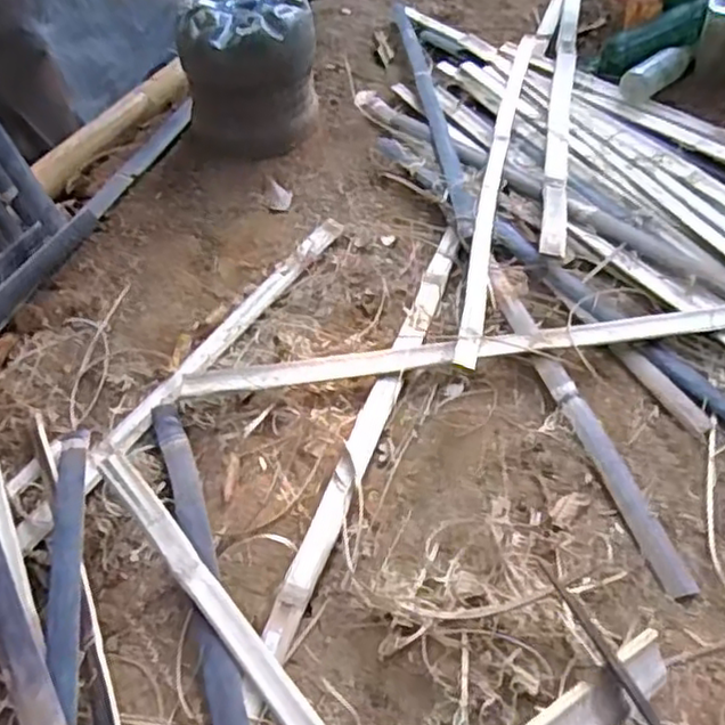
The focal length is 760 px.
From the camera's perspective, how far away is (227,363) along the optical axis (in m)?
1.069

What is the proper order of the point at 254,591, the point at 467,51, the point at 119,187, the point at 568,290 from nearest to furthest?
the point at 254,591, the point at 568,290, the point at 119,187, the point at 467,51

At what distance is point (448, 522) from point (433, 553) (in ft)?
0.164

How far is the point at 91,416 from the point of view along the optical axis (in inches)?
40.35

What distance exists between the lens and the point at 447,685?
72.7cm

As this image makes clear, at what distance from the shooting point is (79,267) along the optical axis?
1.213 m

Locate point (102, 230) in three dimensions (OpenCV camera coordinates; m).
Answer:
(-0.442, -0.223, 1.261)

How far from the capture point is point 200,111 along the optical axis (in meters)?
1.377

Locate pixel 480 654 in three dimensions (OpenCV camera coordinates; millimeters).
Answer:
(113, 282, 752)

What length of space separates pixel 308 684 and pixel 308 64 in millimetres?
1020

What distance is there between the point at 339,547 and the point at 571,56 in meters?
1.122

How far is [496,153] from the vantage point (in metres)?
1.306

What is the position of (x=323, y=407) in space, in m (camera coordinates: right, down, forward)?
(-0.052, 0.058, 0.988)

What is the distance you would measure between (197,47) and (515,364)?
0.748 metres

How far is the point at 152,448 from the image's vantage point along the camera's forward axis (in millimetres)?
974

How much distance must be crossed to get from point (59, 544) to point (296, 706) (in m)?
0.318

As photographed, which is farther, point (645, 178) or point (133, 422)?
point (645, 178)

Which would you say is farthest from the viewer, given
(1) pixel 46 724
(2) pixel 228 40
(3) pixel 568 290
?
(2) pixel 228 40

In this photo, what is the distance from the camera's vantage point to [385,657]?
29.95 inches

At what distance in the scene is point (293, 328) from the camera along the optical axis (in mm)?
1114

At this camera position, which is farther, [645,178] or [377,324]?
[645,178]

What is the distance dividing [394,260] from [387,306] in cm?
10.0

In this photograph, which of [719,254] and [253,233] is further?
[253,233]
